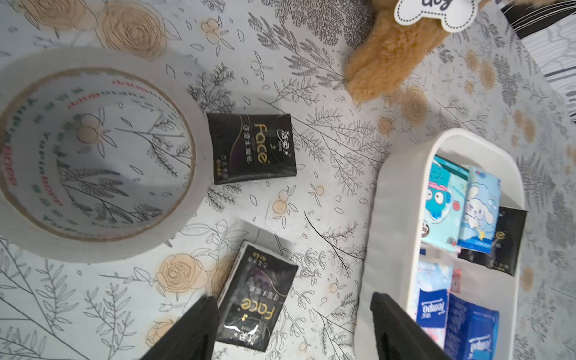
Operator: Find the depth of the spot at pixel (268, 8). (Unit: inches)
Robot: 7.5
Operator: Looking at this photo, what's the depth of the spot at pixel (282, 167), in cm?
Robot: 16.8
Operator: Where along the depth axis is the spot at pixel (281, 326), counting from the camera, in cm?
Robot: 19.1
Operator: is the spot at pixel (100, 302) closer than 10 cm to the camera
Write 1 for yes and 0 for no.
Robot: 0
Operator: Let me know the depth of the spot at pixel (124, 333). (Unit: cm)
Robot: 14.7
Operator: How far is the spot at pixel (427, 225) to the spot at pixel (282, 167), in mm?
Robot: 128
